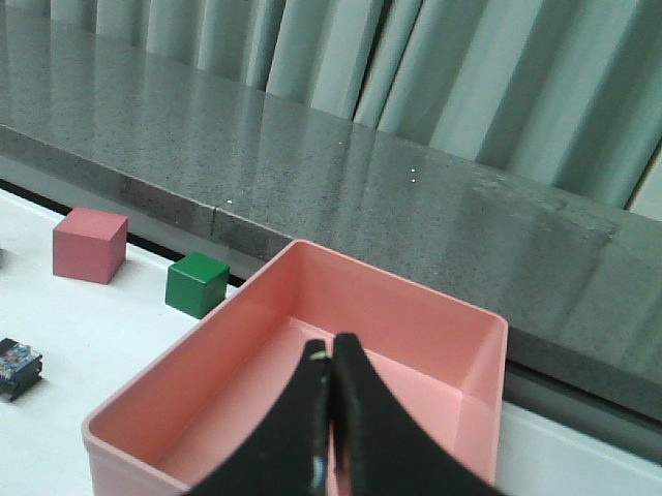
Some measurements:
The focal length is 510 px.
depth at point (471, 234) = 28.6 in
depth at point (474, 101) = 43.1 in
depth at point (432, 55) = 42.6 in
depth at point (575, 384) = 20.6 in
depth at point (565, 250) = 29.9 in
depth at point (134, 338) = 20.3 in
